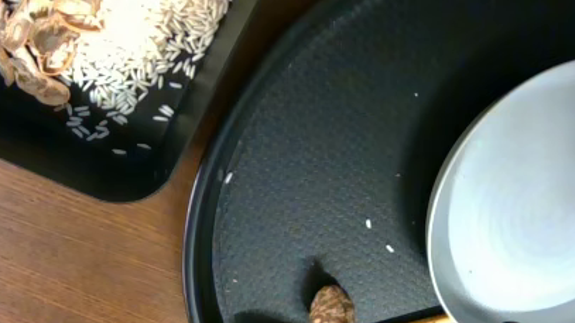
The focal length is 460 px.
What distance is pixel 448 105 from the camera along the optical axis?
0.259m

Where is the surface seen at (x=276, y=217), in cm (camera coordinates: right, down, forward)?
(-0.6, 3.2, 26.1)

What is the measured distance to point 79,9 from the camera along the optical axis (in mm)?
204

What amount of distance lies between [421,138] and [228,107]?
112 mm

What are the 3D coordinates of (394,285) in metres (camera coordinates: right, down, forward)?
(0.068, 0.079, 0.287)

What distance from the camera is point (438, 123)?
0.261m

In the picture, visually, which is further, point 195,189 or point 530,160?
point 530,160

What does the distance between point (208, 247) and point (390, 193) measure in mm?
109

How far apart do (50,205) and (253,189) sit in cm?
10.8

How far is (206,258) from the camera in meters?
0.254

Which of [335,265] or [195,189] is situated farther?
[335,265]

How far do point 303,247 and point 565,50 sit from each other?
0.187 metres

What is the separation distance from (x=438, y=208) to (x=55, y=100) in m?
0.211

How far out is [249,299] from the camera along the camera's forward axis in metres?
0.272

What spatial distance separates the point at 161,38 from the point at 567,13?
0.716 ft

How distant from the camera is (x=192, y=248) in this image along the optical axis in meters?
0.243

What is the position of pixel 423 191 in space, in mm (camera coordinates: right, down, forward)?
(80, 18, 272)

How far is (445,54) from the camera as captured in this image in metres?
0.251

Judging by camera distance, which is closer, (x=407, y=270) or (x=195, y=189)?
(x=195, y=189)

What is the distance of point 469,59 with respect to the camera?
0.832 ft

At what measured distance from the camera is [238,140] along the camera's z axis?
0.239 metres
